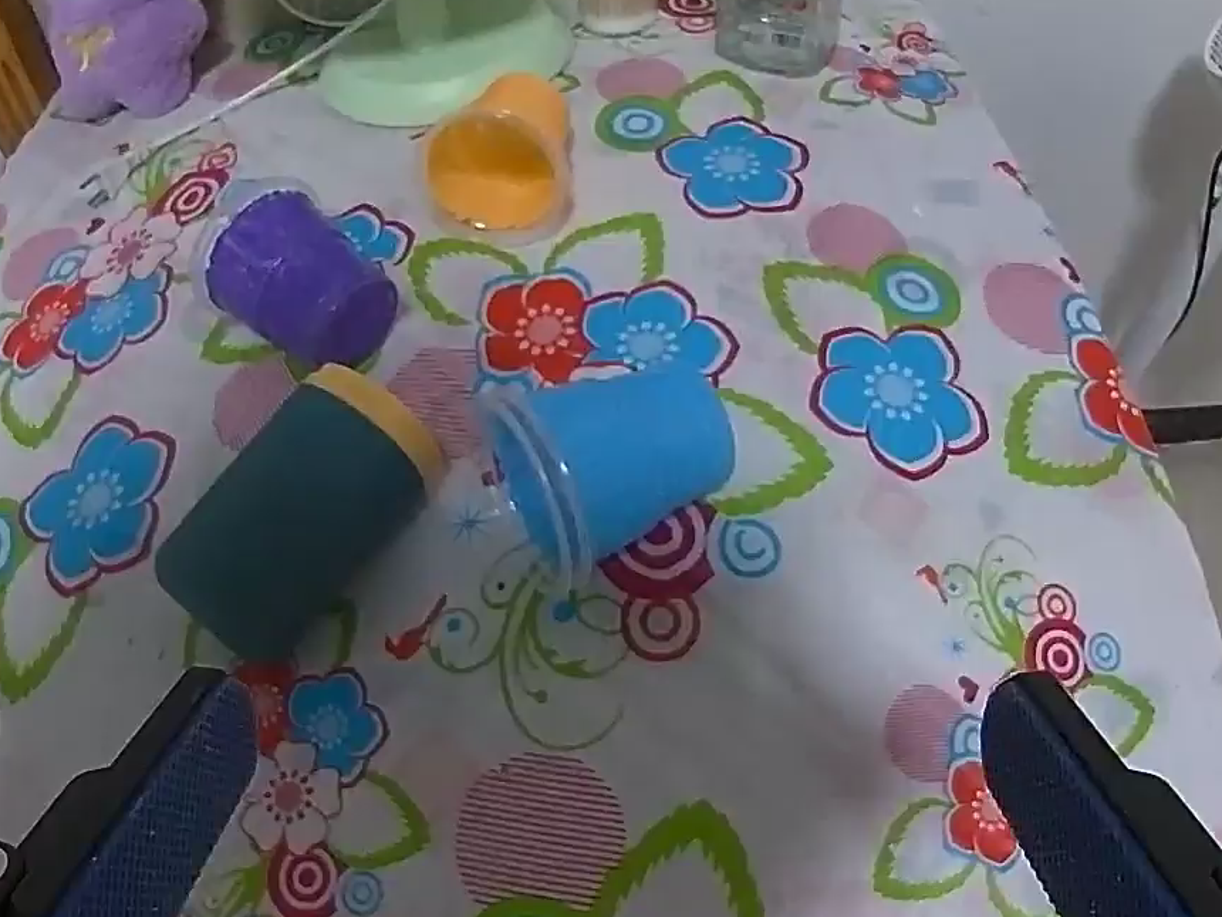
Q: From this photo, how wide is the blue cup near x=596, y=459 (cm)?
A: Just about 5.8 centimeters.
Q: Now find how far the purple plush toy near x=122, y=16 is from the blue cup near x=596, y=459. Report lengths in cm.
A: ~49.9 centimeters
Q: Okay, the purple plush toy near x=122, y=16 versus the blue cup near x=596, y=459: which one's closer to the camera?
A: The nearer one is the blue cup.
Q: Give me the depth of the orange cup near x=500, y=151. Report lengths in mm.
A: Approximately 432 millimeters.
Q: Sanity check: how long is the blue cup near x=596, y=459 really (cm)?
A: Around 8.6 centimeters, longest side.
